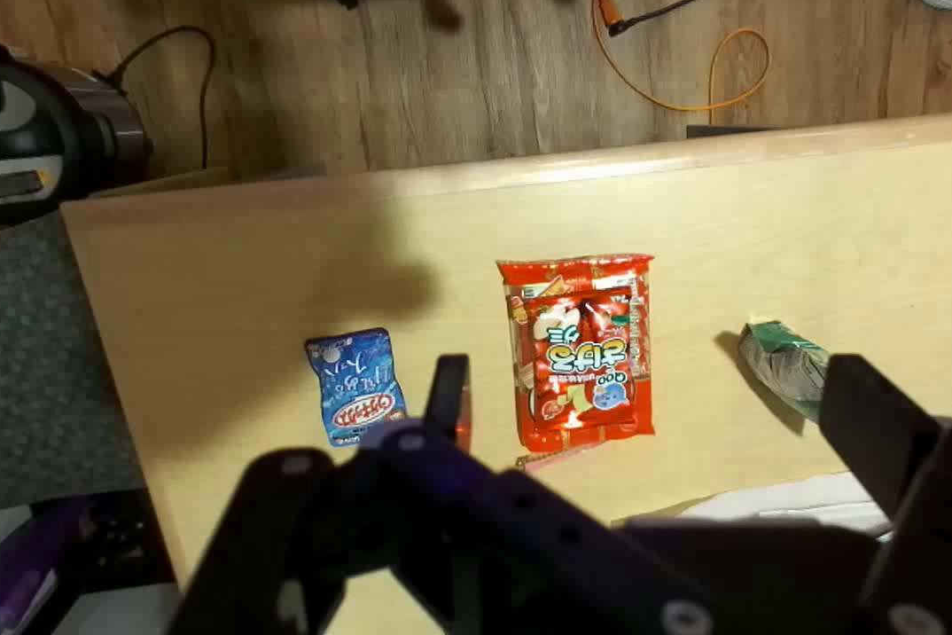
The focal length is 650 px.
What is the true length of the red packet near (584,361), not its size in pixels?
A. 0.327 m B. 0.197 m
B.
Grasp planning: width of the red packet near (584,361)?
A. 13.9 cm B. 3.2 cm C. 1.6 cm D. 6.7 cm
A.
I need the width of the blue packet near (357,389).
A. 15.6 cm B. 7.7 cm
B.
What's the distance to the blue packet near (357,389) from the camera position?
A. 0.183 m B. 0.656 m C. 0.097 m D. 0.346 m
B.
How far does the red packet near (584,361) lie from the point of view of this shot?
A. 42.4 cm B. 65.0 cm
B.
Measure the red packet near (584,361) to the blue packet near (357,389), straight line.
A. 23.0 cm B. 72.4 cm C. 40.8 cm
A.
